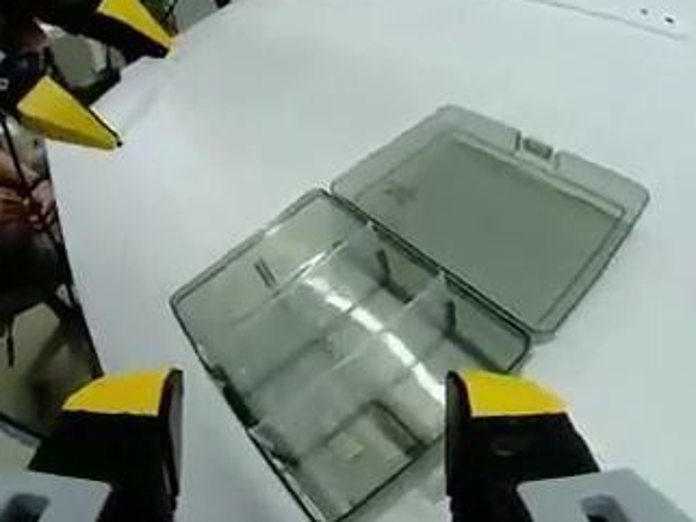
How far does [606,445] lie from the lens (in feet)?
0.601

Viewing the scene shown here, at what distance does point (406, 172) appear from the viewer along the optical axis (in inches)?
11.86

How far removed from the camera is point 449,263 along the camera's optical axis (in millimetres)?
263

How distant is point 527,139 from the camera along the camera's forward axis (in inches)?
10.90

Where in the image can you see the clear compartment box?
(404, 293)

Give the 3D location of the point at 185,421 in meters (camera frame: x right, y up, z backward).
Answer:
(-0.094, -0.101, -0.254)

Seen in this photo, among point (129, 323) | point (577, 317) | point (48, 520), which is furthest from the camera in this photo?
point (129, 323)

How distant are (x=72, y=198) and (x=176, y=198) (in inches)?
6.77

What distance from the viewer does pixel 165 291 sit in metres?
0.327

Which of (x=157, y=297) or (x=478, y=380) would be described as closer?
(x=478, y=380)

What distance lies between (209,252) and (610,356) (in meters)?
0.283

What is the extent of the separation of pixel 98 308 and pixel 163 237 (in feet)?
0.277

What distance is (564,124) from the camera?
31.6cm

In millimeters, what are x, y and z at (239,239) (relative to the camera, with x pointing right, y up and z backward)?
(-82, 16, -341)

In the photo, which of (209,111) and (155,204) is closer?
(155,204)

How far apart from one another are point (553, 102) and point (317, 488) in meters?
0.325

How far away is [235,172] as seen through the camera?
1.305ft

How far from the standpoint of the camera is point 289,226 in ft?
0.914
